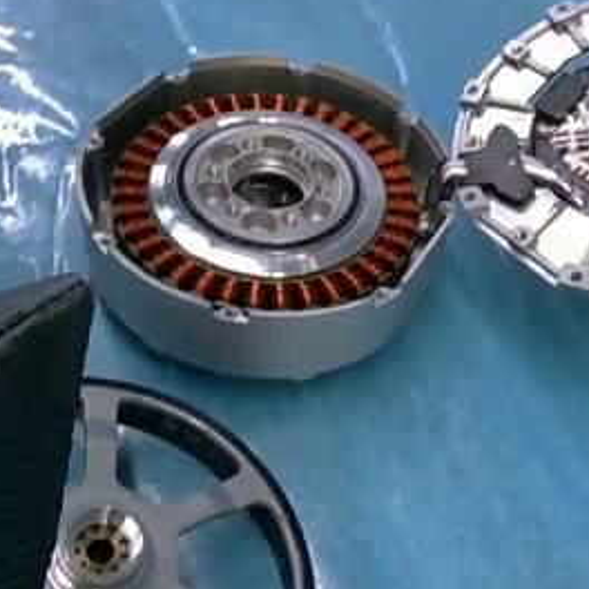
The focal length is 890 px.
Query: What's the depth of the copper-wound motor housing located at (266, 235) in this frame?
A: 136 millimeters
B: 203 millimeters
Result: B
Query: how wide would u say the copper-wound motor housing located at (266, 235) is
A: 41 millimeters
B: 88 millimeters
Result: B
